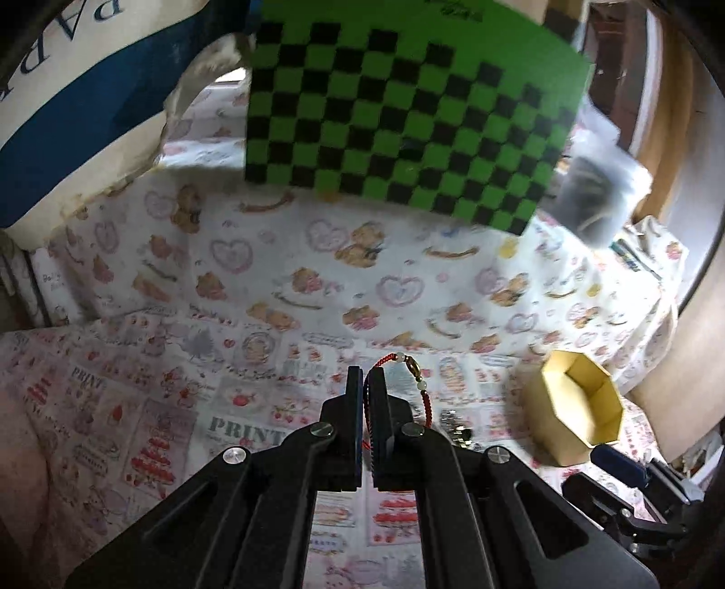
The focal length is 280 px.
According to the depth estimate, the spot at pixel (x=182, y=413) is 15.9 cm from the camera.
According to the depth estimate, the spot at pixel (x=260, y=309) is 22.7 cm from the camera.
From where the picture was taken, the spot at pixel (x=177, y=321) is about 21.9 cm away.
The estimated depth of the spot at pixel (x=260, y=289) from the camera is 21.1 cm.
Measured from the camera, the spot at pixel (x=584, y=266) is 19.1 cm away.
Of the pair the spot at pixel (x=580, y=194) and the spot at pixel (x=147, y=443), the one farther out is the spot at pixel (x=580, y=194).
